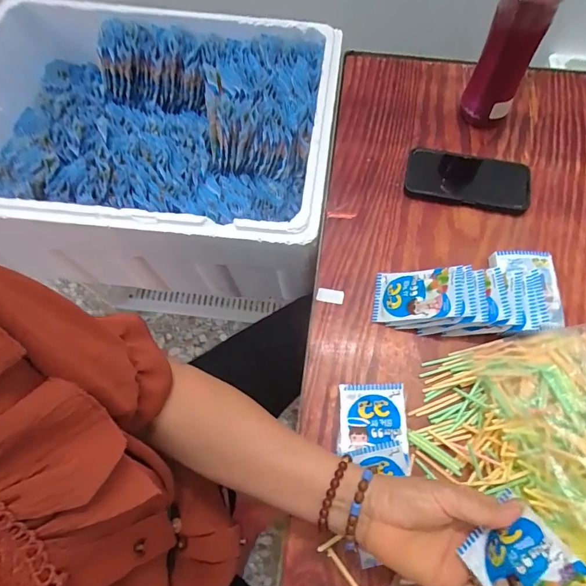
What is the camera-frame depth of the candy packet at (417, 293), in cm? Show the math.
Edge pixels: (373, 303), (462, 294)
Real size across the view ~ 10.6 cm
Size in the image = sqrt((462 - 373)**2 + (303 - 294)**2) = 89 px
Focal length ~ 410 px
Depth = focal length * real size / size in the image = 410 * 10.6 / 89 = 48.8 cm
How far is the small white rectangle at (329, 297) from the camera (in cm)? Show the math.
Edge pixels: (316, 293), (344, 298)
Real size across the view ~ 3.5 cm
Size in the image = sqrt((344 - 316)**2 + (298 - 293)**2) = 28 px
Depth = focal length * real size / size in the image = 410 * 3.5 / 28 = 51.2 cm
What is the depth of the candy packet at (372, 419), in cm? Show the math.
Edge pixels: (339, 419), (406, 419)
Real size across the view ~ 7.2 cm
Size in the image = 406 - 339 = 67 px
Depth = focal length * real size / size in the image = 410 * 7.2 / 67 = 44.1 cm
